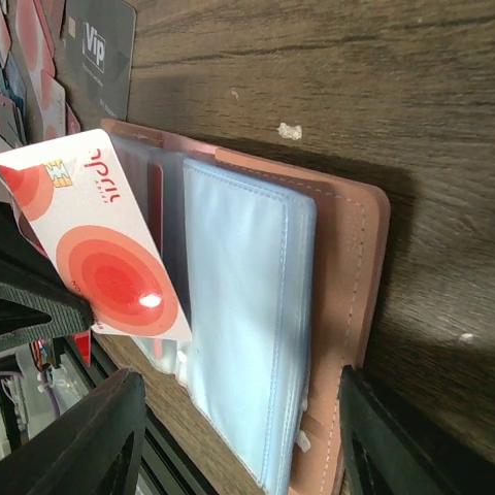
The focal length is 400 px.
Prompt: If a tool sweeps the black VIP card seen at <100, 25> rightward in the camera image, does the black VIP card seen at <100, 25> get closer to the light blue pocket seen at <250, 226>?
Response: yes

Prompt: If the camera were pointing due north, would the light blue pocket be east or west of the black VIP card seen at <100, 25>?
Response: east

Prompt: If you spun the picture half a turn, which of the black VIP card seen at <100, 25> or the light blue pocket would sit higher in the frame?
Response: the light blue pocket

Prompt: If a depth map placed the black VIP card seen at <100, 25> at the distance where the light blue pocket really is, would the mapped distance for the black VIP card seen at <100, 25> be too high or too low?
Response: too low

